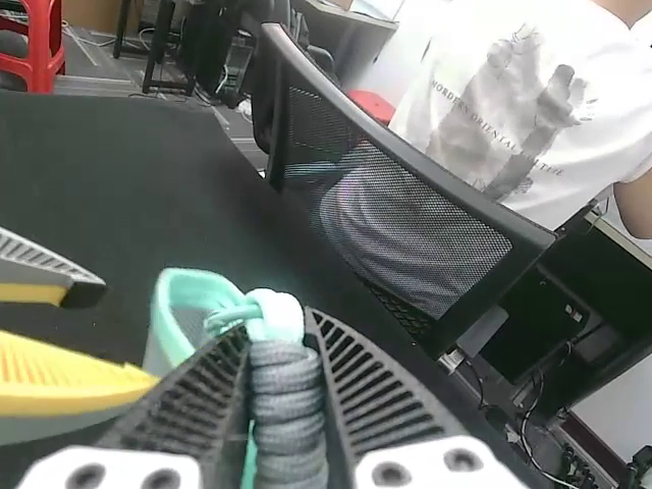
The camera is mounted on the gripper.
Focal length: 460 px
the point at (510,460) range from camera:
485 mm
nearer item, the point at (111,325) vs the point at (178,176):
the point at (111,325)
estimated depth of the point at (526,357):
1357 mm
more distant of the point at (213,437) / the point at (543,104):
the point at (543,104)
the point at (504,427) depth value:
1251 mm
Euclidean the point at (543,104)–the point at (526,357):
964 mm
